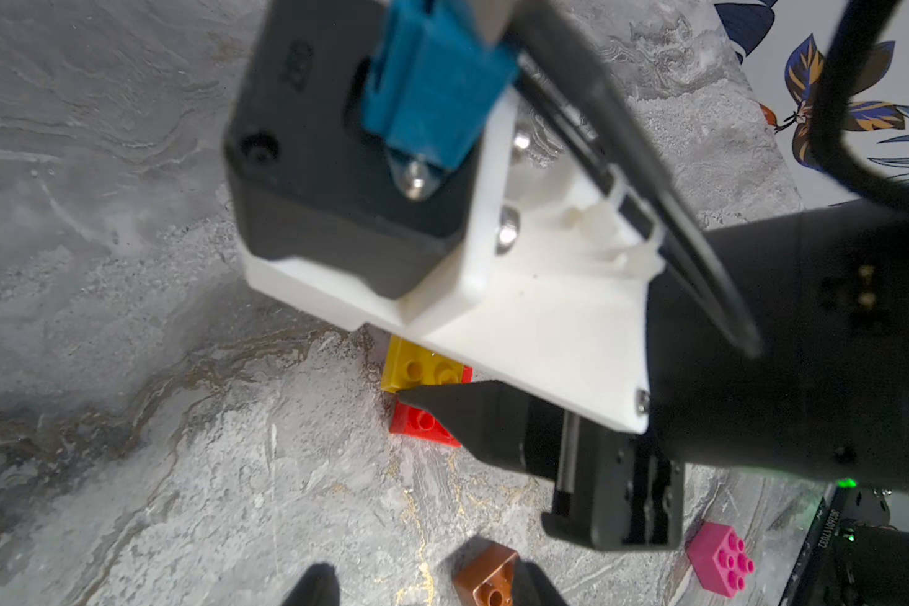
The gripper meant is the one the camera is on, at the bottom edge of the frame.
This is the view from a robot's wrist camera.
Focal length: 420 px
gap fingertips the yellow brick: 0.105 meters
